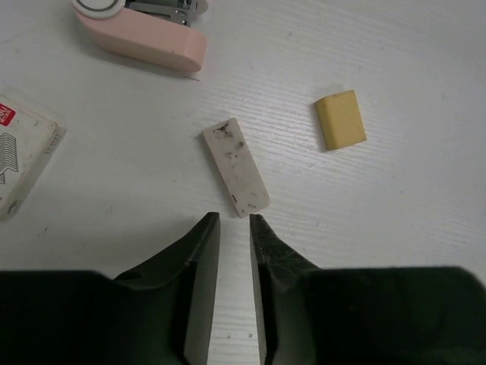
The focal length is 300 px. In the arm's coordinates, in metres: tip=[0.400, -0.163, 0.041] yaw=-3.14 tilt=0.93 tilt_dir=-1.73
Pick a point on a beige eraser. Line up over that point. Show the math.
Beige eraser: pixel (338, 109)
Spot straight below the gripper: (225, 215)
Gap right in the picture ≈ 0.066 m
Gap up in the picture ≈ 0.063 m
Picture right, in the arm's axes = (cos(yaw), sin(yaw)) = (cos(-3.14), sin(-3.14)) = (-1.000, -0.002)
Picture up, in the arm's axes = (-sin(yaw), cos(yaw)) = (0.002, -1.000)
Move = gap right × picture right + gap up × picture up = 0.066 × (-1.000, -0.002) + 0.063 × (0.002, -1.000) = (-0.066, -0.063) m
Target = tip + move = (0.400, -0.163) + (-0.066, -0.063) = (0.334, -0.226) m
Length of the move = √((-0.066)² + (-0.063)²) = 0.091 m
Lined up already (within 0.02 m)? 0.091 ≥ 0.02, so no
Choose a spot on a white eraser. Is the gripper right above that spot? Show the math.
White eraser: pixel (225, 140)
Spot straight below the gripper: (225, 215)
Gap right in the picture ≈ -0.001 m
Gap up in the picture ≈ 0.043 m
Picture right, in the arm's axes = (cos(yaw), sin(yaw)) = (cos(-3.14), sin(-3.14)) = (-1.000, -0.002)
Picture up, in the arm's axes = (-sin(yaw), cos(yaw)) = (0.002, -1.000)
Move = gap right × picture right + gap up × picture up = -0.001 × (-1.000, -0.002) + 0.043 × (0.002, -1.000) = (0.001, -0.043) m
Target = tip + move = (0.400, -0.163) + (0.001, -0.043) = (0.401, -0.206) m
Length of the move = √(0.001² + (-0.043)²) = 0.043 m
Lined up (within 0.02 m)? 0.043 ≥ 0.02, so no
